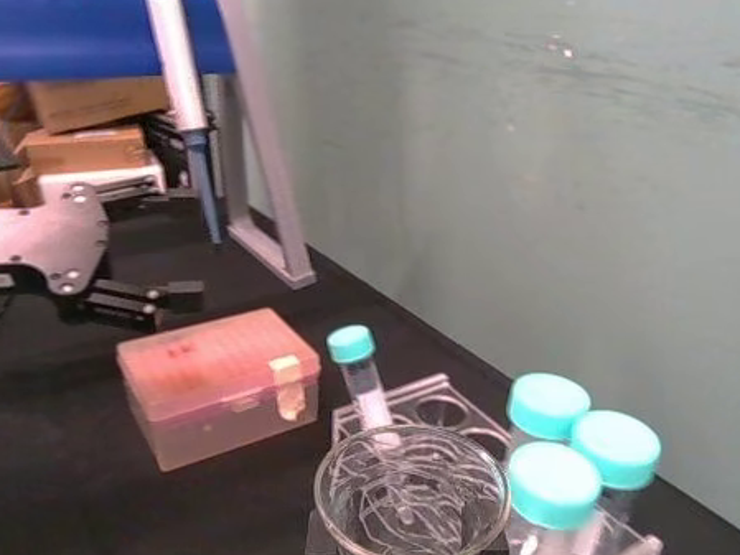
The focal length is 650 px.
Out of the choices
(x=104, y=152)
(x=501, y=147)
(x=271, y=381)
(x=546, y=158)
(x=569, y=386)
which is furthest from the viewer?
(x=104, y=152)

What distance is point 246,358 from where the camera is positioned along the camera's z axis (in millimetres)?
428

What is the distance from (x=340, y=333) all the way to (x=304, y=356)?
0.369ft

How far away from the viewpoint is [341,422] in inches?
13.72

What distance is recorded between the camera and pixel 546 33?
0.847 metres

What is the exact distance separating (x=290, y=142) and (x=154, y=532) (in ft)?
4.020

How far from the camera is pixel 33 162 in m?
1.730

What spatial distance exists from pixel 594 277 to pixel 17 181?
153.7cm

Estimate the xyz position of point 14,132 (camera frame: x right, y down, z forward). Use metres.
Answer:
(-1.127, -0.459, 2.077)

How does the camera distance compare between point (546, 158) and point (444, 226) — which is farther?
point (444, 226)

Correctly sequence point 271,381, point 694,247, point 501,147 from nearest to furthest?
point 271,381 < point 694,247 < point 501,147

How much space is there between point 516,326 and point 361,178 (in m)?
0.456

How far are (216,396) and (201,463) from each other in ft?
0.157

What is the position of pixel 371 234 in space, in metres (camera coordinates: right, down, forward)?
(0.004, -0.085, 1.311)

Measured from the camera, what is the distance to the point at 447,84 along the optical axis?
1.020 meters

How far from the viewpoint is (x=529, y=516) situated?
232 mm

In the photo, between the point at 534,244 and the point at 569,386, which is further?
the point at 534,244

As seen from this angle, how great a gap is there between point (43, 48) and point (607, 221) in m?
0.651

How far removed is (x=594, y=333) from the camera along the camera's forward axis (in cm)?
89.4

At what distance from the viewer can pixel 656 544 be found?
0.267 metres

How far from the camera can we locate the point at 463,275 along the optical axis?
109.9 centimetres

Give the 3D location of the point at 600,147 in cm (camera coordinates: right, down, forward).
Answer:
(28.9, -16.2, 81.5)
